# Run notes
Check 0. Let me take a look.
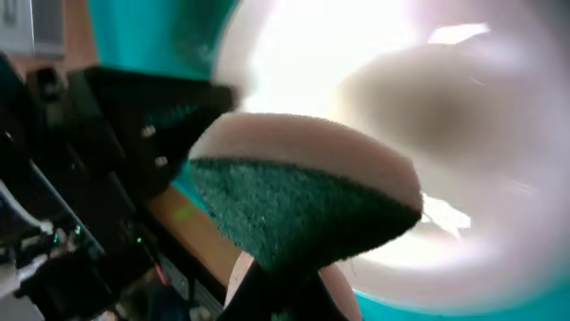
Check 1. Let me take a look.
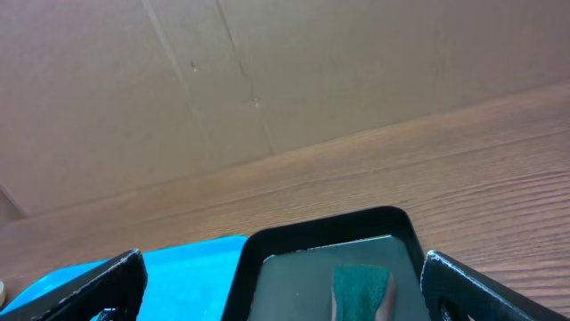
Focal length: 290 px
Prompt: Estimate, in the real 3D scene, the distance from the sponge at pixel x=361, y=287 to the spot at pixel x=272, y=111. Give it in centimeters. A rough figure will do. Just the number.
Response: 43

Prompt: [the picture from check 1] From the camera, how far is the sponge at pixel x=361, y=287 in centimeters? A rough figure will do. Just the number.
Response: 25

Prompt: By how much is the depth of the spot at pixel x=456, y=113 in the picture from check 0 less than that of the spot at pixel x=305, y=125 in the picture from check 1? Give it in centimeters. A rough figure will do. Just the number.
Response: 49

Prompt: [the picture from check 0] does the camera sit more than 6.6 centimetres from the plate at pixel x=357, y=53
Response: yes

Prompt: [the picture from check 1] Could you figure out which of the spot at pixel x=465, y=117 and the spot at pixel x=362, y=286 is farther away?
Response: spot at pixel x=465, y=117

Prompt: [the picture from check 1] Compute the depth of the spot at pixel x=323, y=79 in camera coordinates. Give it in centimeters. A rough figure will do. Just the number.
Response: 58

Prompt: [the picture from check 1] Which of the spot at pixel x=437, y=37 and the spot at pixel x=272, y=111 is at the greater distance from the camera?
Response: spot at pixel x=272, y=111

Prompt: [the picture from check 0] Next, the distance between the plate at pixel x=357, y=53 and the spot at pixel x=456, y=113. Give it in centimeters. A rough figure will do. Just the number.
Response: 5

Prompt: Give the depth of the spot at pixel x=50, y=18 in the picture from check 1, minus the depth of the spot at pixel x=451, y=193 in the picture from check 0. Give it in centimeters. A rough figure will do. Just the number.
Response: 45

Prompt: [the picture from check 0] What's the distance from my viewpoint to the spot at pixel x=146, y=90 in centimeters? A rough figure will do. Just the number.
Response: 16

